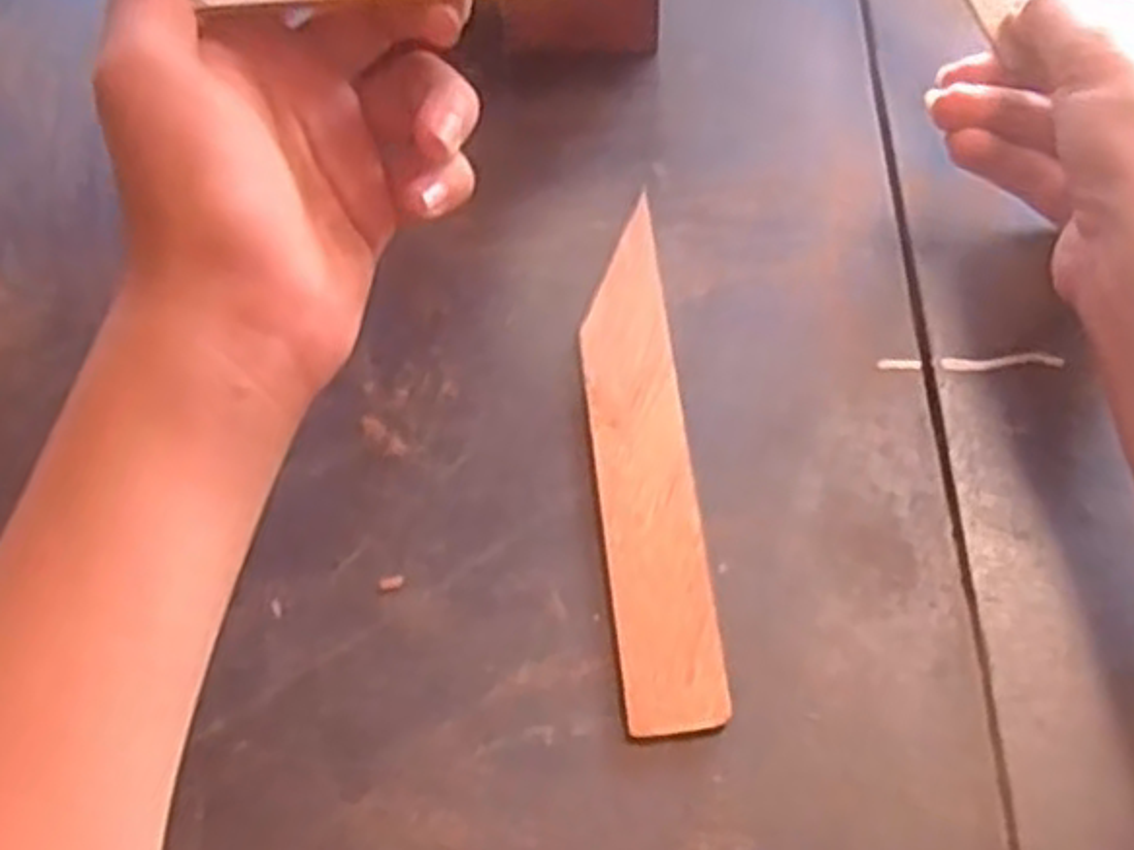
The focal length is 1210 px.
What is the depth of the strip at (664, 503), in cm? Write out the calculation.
Edges: (636, 202), (716, 732)
Actual span: about 15.9 cm
Span in the image = sqrt((716 - 636)^2 + (732 - 202)^2) = 536 px
Depth = focal length * actual span / span in the image = 1210 * 15.9 / 536 = 35.9 cm
